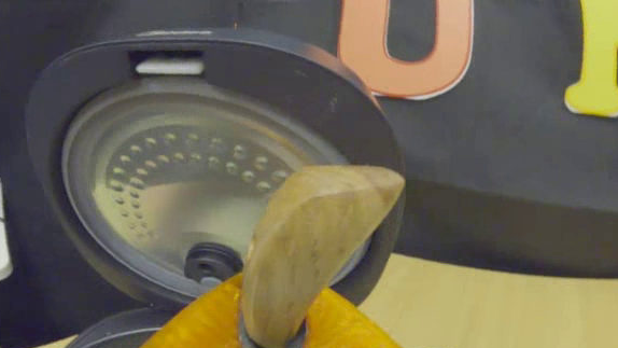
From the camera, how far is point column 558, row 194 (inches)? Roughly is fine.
It's 20 inches away.
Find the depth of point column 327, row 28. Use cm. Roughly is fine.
The camera is 76 centimetres from point column 327, row 28.
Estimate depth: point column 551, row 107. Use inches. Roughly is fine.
Maybe 20 inches.
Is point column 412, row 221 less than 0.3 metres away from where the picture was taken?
nope
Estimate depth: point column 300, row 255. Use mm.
Somewhere near 93 millimetres.
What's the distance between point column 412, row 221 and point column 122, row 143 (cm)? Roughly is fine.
Estimated: 65 centimetres.
